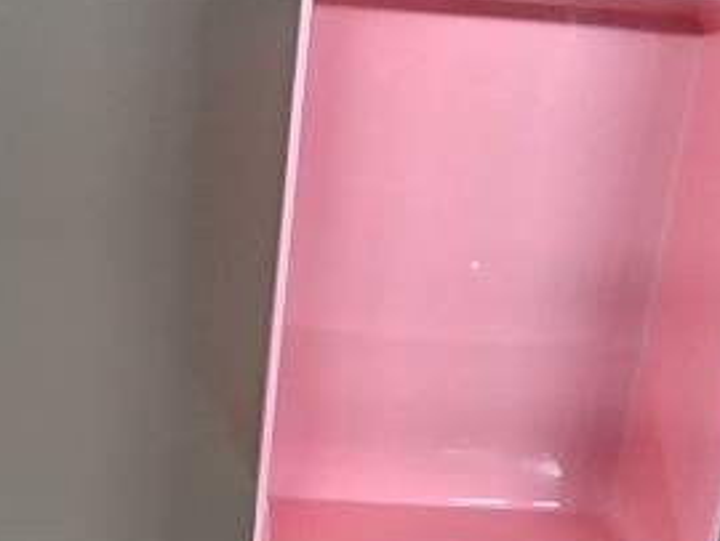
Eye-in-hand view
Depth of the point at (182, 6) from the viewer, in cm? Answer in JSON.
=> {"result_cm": 54.8}
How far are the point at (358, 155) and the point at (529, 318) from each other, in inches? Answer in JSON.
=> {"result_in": 5.5}
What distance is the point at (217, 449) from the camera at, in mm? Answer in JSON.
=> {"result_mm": 615}
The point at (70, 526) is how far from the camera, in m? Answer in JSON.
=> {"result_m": 0.613}
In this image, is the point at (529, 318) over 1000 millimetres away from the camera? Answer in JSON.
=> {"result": false}
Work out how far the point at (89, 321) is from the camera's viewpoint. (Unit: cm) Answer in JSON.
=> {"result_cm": 58.3}
